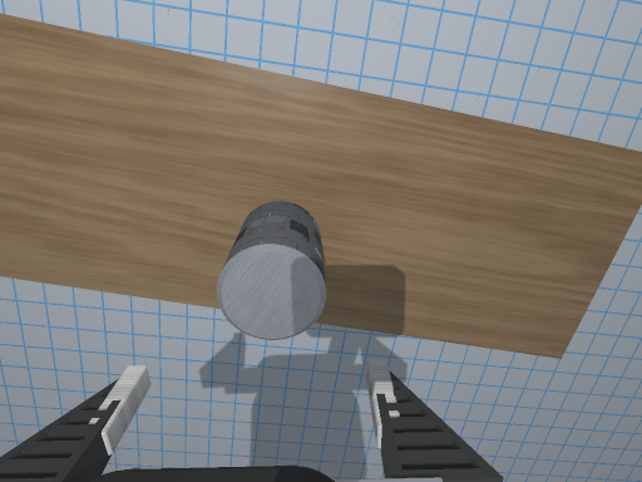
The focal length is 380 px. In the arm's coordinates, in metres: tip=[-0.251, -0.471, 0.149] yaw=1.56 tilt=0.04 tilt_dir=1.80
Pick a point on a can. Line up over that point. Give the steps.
Can: pixel (273, 274)
Spot straight below the gripper: (278, 249)
Error right in the image ≈ -0.005 m
Error up in the image ≈ -0.016 m
Image right, in the arm's axes = (cos(yaw), sin(yaw)) = (cos(1.56), sin(1.56)) = (0.011, 1.000)
Image up, in the arm's axes = (-sin(yaw), cos(yaw)) = (-1.000, 0.011)
Move = error right × image right + error up × image up = -0.005 × (0.011, 1.000) + (-0.016) × (-1.000, 0.011) = (0.016, -0.005) m
New position = tip + move = (-0.251, -0.471) + (0.016, -0.005) = (-0.235, -0.476) m
Distance to move = √(0.016² + (-0.005)²) = 0.017 m
Already lined up (within 0.02 m)? 0.017 < 0.02, so yes
